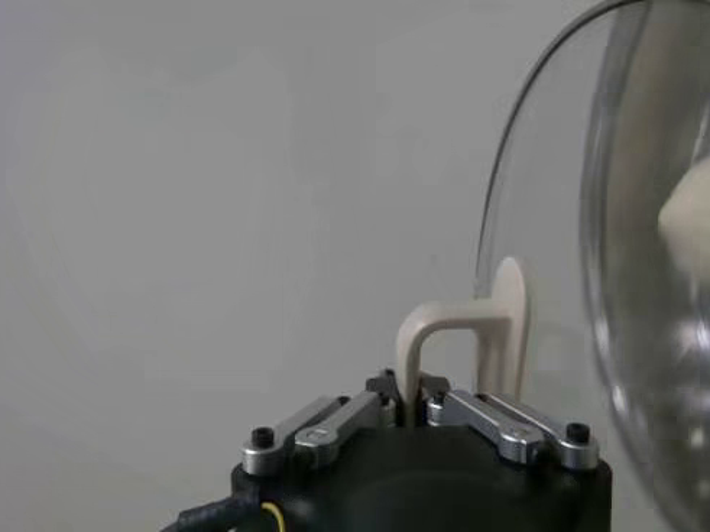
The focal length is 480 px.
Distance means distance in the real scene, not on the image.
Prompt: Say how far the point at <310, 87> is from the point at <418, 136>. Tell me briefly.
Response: Approximately 131 millimeters.

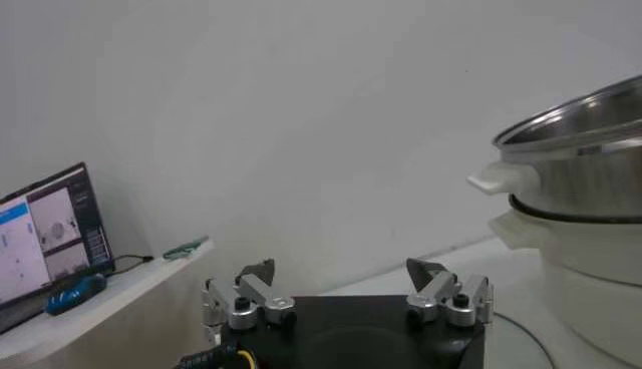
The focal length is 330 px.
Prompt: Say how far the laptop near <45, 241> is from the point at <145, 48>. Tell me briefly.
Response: Approximately 480 millimeters.

